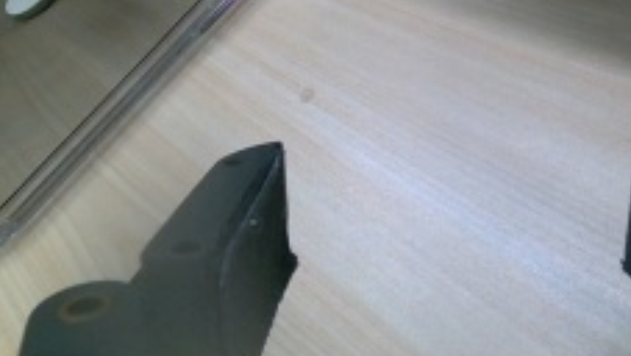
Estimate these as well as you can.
The depth at pixel <198, 209> is 8.3 cm.
The distance from the camera to pixel <568, 226> is 14.5 cm.
Looking at pixel <312, 18> and pixel <624, 209>, what sits nearer the lens is pixel <624, 209>.
Between pixel <548, 232> and pixel <62, 254>, the one that lies farther from the camera is pixel <62, 254>.
Measured from the camera, pixel <498, 221> is 15.5 cm away.
From pixel <568, 226> to pixel <312, 18> it is 13.3 cm.
